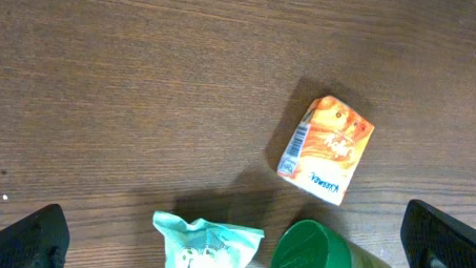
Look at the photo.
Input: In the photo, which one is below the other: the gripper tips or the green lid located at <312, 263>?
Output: The green lid located at <312, 263>.
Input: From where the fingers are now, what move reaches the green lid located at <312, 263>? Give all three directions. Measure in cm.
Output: Right 5.4 cm, down 13.6 cm and forward 9.5 cm.
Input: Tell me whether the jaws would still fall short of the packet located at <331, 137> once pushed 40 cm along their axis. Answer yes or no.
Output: No.
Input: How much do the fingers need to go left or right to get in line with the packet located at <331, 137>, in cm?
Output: Right 7.6 cm.
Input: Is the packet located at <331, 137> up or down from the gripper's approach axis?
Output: Down.
